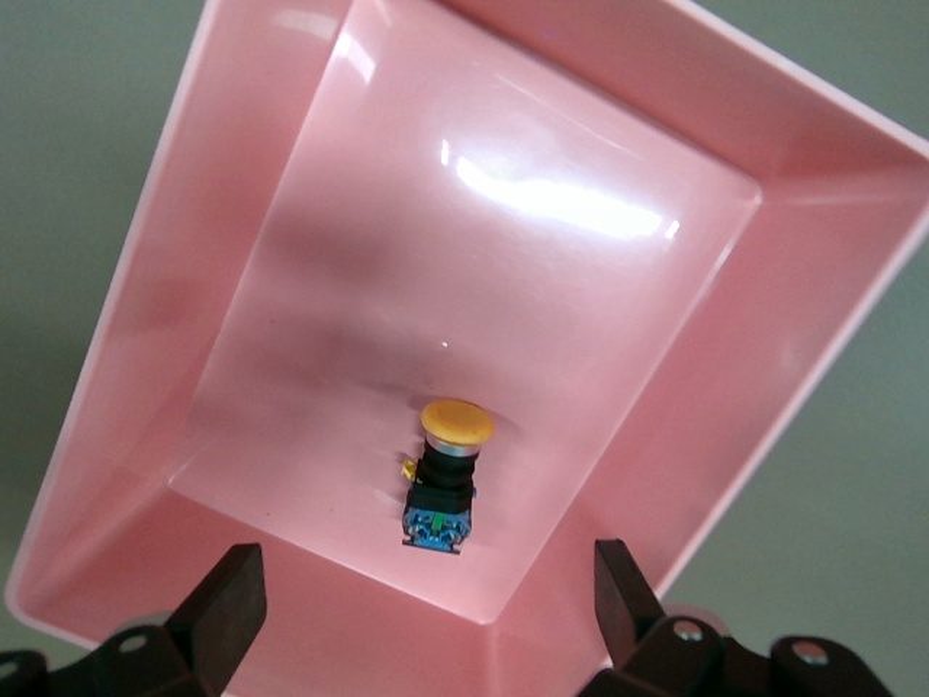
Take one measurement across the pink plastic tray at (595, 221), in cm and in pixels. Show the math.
Physical size: about 24.3 cm
Opposite edges: (130, 235), (763, 451)
Size in pixels = sqrt((763 - 130)^2 + (451 - 235)^2) = 669 px
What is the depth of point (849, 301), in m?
0.20
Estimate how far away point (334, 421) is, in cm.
31.4
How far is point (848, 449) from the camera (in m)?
0.32
